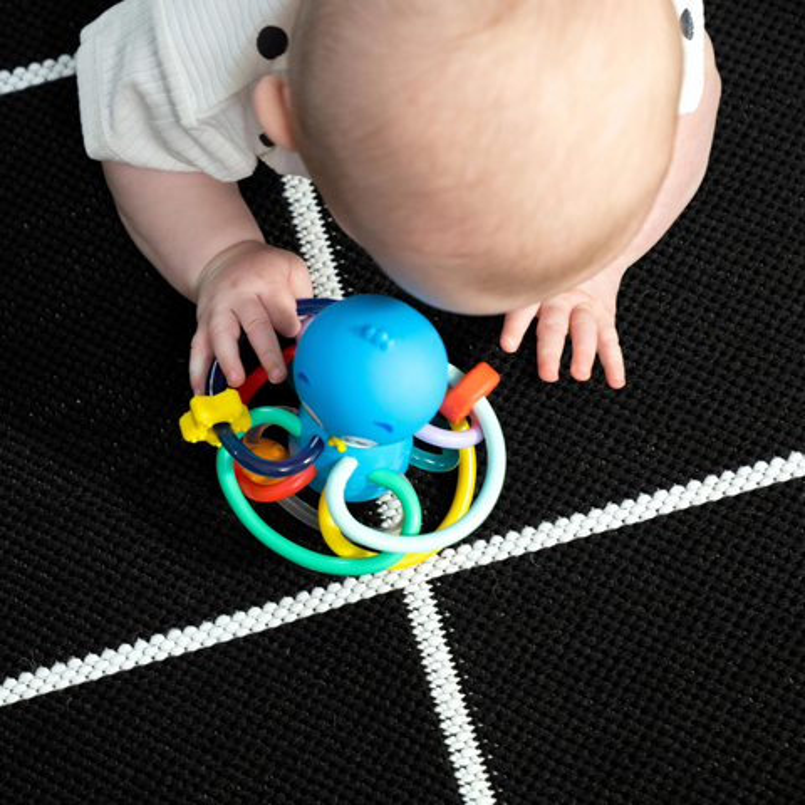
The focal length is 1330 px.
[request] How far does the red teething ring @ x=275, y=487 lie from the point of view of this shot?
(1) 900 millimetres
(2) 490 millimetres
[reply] (2) 490 millimetres
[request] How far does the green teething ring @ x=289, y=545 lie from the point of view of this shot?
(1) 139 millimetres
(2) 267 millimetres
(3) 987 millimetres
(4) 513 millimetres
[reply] (4) 513 millimetres
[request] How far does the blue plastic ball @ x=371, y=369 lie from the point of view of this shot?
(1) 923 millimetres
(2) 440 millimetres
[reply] (2) 440 millimetres
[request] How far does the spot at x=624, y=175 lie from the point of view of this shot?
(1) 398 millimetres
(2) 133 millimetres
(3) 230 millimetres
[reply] (1) 398 millimetres
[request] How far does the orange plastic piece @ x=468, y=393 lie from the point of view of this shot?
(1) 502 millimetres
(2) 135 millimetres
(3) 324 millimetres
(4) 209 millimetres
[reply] (1) 502 millimetres
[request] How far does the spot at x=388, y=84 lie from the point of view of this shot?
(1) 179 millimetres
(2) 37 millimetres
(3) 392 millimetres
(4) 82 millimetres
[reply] (3) 392 millimetres
